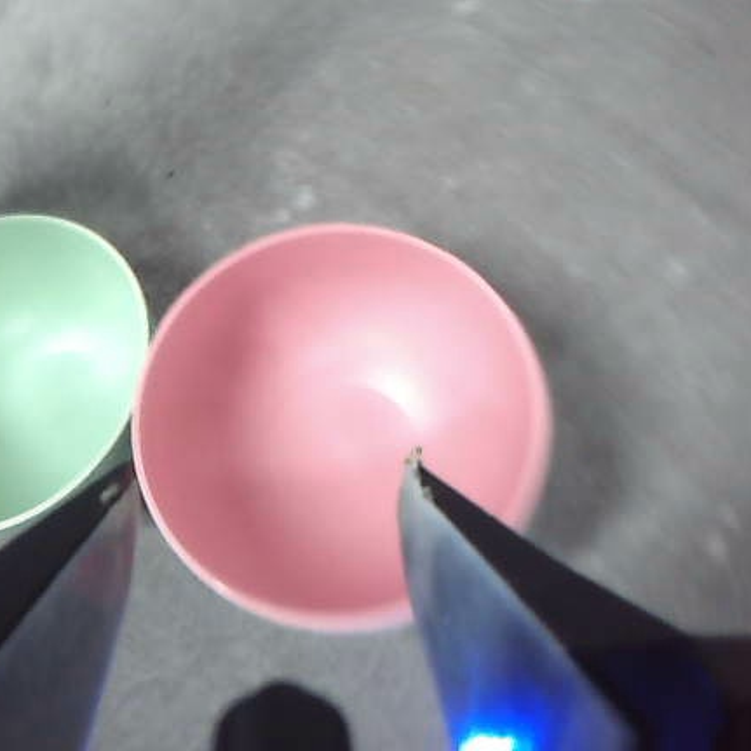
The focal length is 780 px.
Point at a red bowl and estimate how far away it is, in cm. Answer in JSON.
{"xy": [338, 413], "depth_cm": 36.4}
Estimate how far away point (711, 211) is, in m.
0.374
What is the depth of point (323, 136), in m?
0.436
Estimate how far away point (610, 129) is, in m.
0.401
